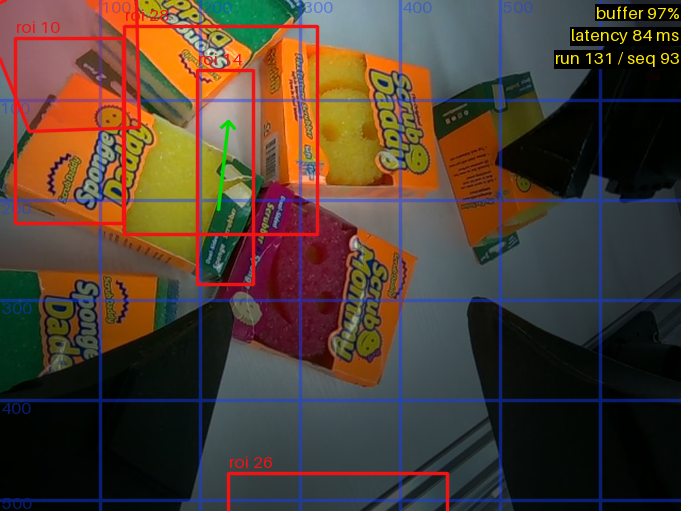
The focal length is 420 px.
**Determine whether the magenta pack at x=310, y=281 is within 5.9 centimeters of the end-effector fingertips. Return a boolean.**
false

